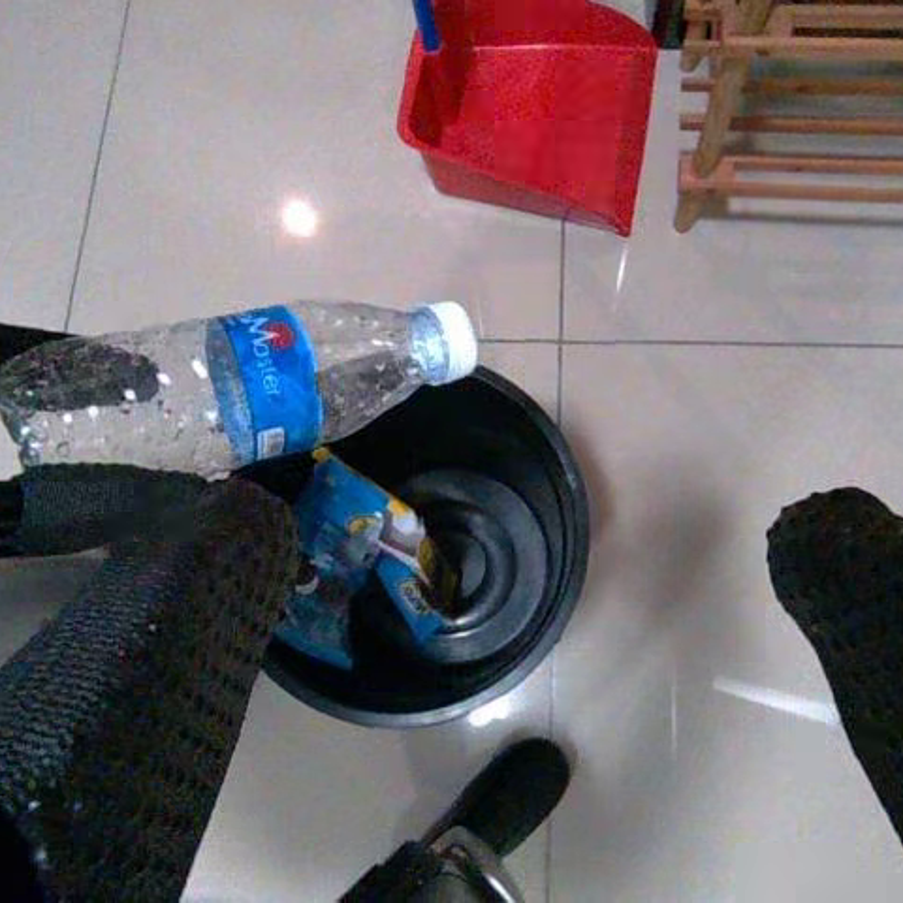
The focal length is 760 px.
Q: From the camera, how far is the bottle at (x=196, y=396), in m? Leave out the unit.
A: 0.224
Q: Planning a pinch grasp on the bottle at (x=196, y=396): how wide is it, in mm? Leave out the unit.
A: 46
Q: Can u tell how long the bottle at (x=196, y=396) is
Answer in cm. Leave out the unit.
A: 15.1
